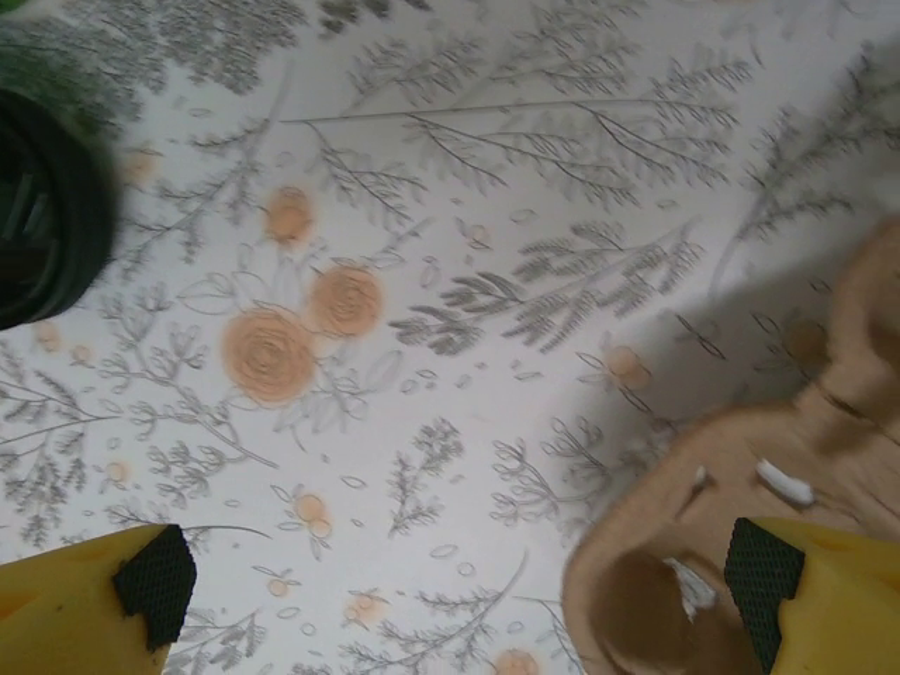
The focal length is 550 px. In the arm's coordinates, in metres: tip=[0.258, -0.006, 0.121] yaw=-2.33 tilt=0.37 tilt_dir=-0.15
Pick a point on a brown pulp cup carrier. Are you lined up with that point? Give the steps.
Brown pulp cup carrier: at (833, 436)
Going straight down, the gripper lands at: (523, 393)
Error right in the picture ~ 0.087 m
Error up in the picture ~ 0.000 m
Picture right, in the arm's axes = (cos(yaw), sin(yaw)) = (cos(-2.33), sin(-2.33)) = (-0.688, -0.725)
Picture up, in the arm's axes = (-sin(yaw), cos(yaw)) = (0.725, -0.688)
Move = error right * picture right + error up * picture up = 0.087 * (-0.688, -0.725) + 0.000 * (0.725, -0.688) = (-0.060, -0.063) m
Target = tip + move = (0.258, -0.006) + (-0.060, -0.063) = (0.198, -0.069) m
Distance to move = sqrt((-0.060)**2 + (-0.063)**2) = 0.087 m
Lined up (within 0.02 m)? 0.087 >= 0.02, so no
